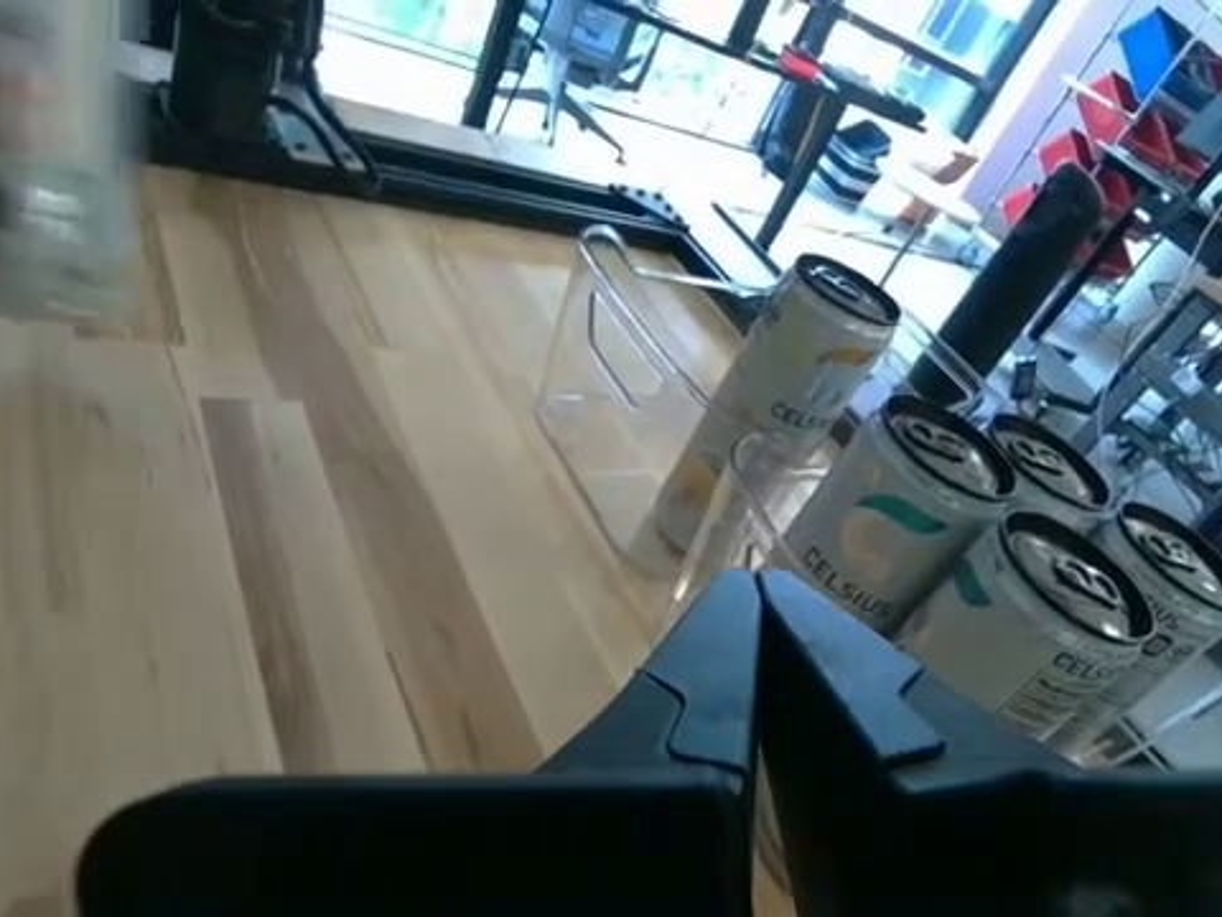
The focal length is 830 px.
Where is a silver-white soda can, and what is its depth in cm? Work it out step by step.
Pixel: (826, 327)
Edges: (724, 383), (818, 443)
Size in pixels = sqrt((818 - 724)^2 + (443 - 383)^2) = 112 px
Actual size: about 5.0 cm
Distance from the camera = focal length * actual size / size in pixels = 830 * 5.0 / 112 = 37.1 cm
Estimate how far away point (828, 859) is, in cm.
7.3
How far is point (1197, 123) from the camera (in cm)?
336.4
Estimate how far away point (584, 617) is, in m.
0.375
